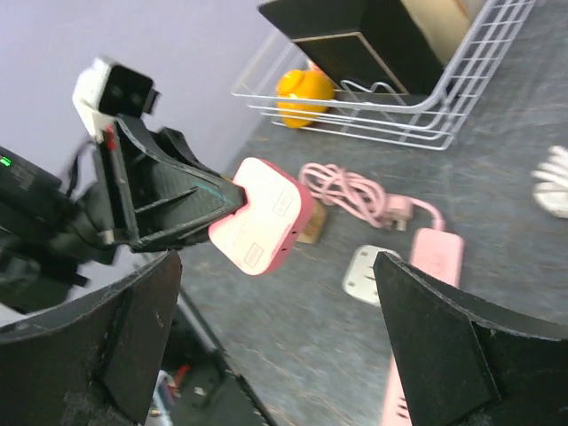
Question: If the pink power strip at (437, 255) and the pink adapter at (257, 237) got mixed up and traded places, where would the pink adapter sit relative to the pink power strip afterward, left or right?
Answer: right

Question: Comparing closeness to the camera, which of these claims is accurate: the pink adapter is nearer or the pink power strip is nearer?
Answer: the pink adapter is nearer

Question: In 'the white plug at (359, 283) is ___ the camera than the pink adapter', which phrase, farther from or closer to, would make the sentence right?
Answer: farther from

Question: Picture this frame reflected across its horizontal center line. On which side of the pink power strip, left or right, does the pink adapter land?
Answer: left

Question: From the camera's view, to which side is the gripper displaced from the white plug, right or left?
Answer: left

